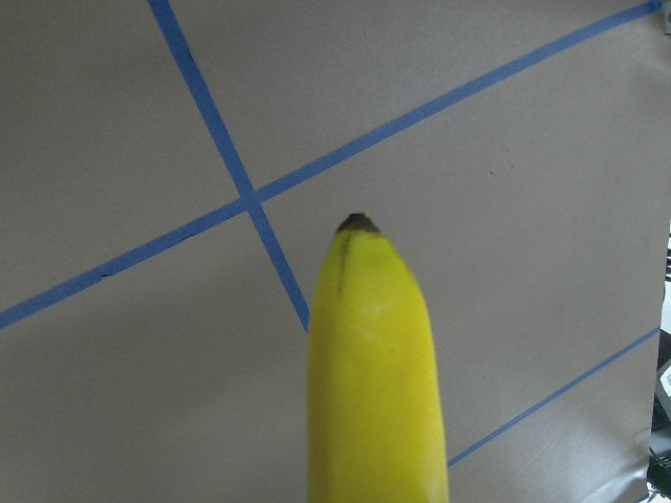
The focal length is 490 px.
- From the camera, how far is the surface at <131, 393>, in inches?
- 13.7 in
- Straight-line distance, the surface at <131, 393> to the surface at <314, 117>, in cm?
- 23.2 cm
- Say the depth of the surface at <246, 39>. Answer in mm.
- 280 mm
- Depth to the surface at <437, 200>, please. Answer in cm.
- 38.4 cm
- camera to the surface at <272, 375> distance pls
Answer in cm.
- 39.2 cm
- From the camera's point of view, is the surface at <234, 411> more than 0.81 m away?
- no
